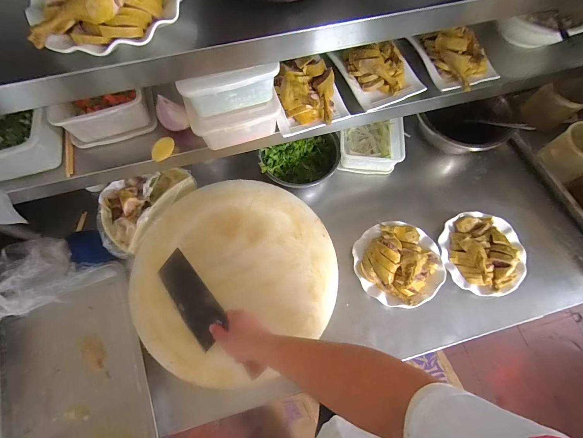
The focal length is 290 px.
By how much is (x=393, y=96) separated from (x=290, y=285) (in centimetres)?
47.2

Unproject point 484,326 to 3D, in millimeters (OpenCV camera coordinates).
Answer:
(463, 257, 688)

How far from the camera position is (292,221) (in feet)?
2.310

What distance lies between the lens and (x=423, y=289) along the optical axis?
0.683 metres

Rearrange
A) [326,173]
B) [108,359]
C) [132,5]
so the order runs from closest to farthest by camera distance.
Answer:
[132,5] < [108,359] < [326,173]

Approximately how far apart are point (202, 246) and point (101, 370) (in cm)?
34.5

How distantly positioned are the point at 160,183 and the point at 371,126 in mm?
623

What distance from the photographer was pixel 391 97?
622mm

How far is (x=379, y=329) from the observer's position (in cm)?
67.2

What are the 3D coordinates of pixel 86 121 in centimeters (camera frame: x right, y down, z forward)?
(-40.1, -18.9, 55.9)

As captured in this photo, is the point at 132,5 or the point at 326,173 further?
the point at 326,173

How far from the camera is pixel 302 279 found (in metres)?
0.653

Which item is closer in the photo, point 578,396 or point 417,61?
point 417,61

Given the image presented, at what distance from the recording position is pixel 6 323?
2.187 feet

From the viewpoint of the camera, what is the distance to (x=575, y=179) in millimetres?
759

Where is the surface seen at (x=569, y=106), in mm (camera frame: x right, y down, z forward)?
(733, -297, 754)

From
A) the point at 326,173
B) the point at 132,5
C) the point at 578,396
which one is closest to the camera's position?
the point at 132,5

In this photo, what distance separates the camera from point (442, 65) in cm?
64.7

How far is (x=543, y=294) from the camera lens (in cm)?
71.5

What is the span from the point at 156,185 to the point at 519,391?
5.497 feet

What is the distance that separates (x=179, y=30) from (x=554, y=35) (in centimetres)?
74.5

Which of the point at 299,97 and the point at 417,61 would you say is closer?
the point at 299,97

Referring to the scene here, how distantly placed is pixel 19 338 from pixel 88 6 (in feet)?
2.367
